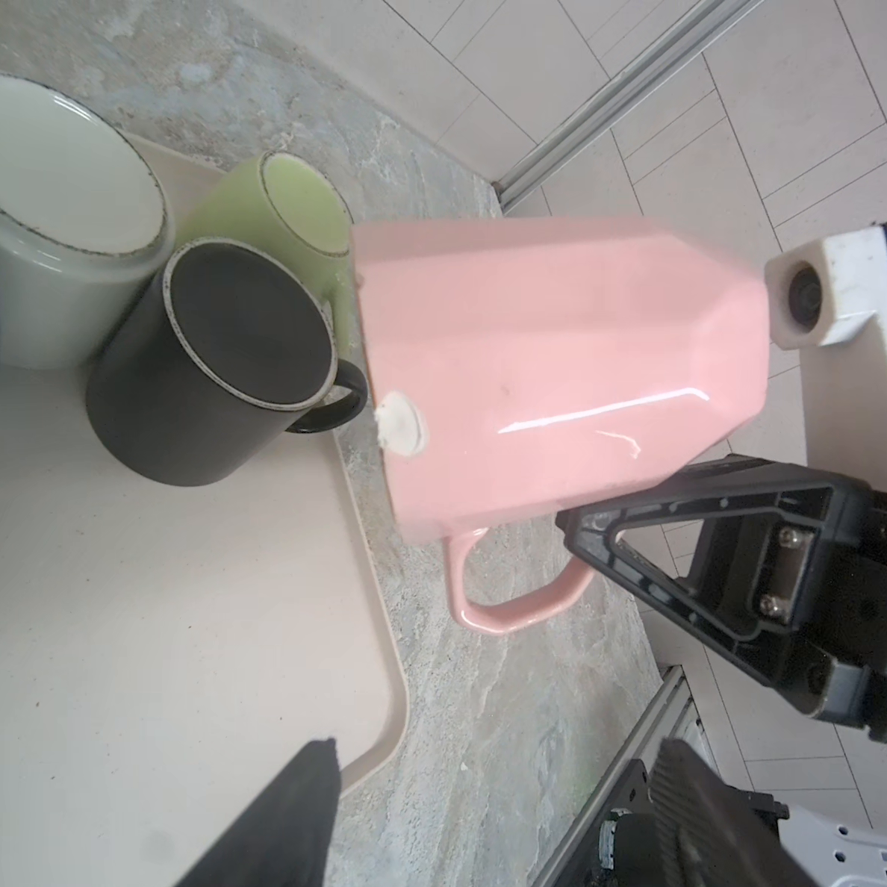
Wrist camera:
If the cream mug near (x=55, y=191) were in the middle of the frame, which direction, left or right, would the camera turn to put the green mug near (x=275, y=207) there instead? right
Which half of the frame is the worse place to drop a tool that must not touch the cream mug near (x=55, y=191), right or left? left
